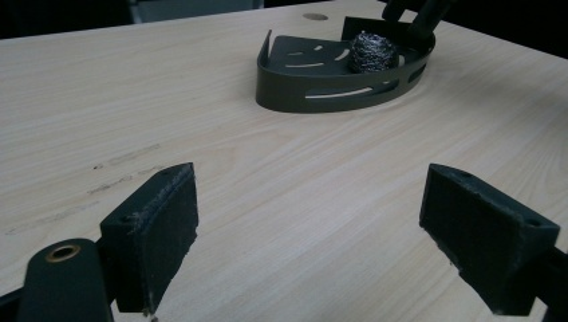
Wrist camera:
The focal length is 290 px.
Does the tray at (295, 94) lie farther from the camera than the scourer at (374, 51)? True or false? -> False.
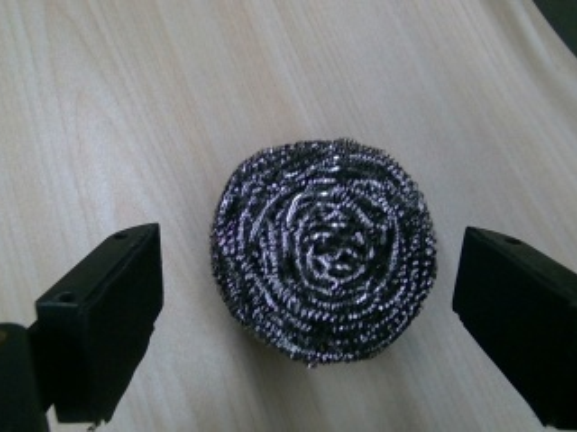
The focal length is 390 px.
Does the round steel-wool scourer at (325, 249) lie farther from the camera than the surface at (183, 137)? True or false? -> False.
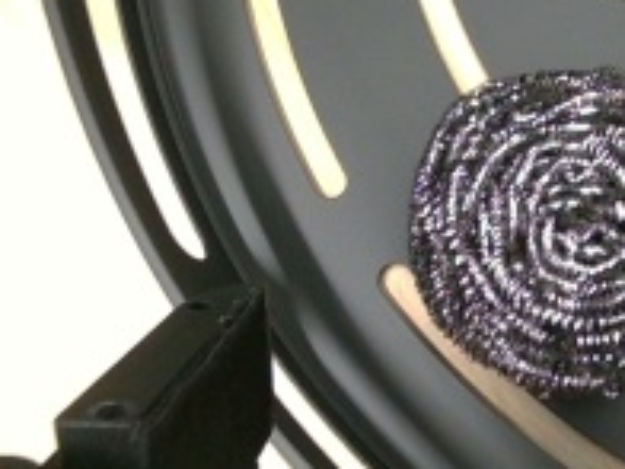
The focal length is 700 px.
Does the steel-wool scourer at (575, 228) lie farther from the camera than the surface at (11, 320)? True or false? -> False.
